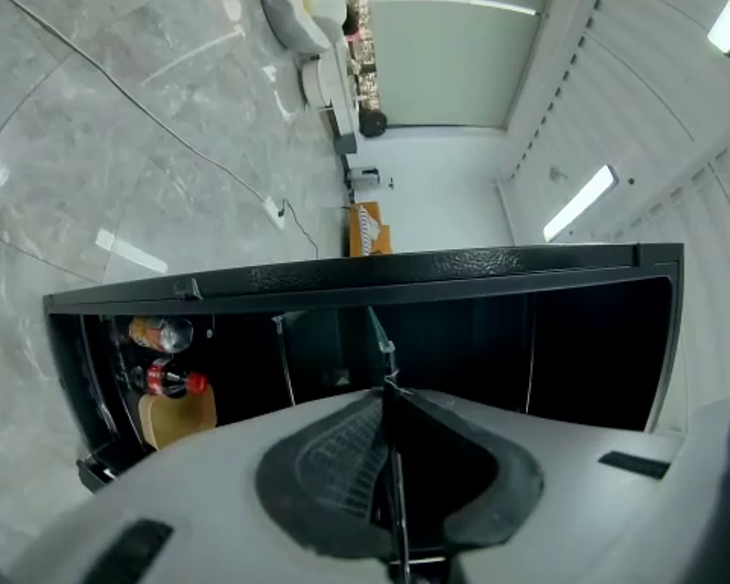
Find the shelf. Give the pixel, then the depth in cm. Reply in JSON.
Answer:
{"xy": [466, 268], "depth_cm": 14.3}

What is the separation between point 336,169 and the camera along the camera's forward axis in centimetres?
283.3

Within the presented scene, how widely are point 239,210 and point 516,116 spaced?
3.46 metres

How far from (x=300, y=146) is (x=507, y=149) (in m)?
3.02

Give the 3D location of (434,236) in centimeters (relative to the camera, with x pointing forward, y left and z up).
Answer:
(328.7, -103.4, 83.6)

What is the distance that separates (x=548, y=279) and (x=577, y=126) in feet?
10.15

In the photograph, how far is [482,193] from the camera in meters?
3.34

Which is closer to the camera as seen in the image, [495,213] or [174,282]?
[174,282]

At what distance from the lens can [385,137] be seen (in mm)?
2804

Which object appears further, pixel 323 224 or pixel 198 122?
pixel 323 224

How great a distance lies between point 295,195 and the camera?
1.59 m

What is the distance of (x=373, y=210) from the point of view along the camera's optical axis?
3.08 meters

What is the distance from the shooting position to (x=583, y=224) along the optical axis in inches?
69.12

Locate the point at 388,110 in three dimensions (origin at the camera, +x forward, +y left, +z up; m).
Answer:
(2.564, -0.271, 2.444)

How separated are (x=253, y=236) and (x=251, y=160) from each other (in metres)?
0.41

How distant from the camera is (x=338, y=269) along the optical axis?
154 millimetres

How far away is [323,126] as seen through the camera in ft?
7.43

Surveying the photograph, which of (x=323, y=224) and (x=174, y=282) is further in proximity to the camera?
(x=323, y=224)
